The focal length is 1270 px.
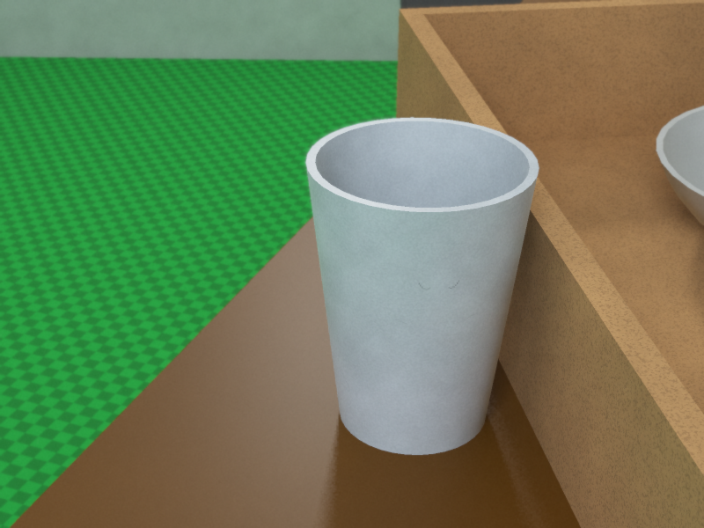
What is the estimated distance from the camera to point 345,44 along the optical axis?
2914mm

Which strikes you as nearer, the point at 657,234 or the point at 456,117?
the point at 456,117

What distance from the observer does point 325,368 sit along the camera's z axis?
481 millimetres

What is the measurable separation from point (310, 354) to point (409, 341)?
9.2cm

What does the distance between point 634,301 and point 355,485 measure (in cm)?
16.5

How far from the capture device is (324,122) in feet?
8.511

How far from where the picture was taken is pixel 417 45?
0.595 m

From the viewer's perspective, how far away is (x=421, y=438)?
0.429 m

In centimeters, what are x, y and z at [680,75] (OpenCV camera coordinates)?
(17.2, -9.9, 66.4)

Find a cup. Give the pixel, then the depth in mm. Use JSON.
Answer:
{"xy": [418, 272], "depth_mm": 390}

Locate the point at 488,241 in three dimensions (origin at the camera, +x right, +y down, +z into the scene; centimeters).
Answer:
(4.2, -0.7, 39.0)

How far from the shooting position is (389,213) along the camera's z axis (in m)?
0.379

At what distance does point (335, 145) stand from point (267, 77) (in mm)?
2432

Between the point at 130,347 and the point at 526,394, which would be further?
the point at 130,347

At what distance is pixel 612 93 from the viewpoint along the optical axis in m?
0.662

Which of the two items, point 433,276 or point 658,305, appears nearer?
point 433,276

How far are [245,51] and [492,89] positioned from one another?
2.330 meters

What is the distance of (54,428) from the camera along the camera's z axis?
1.657 m
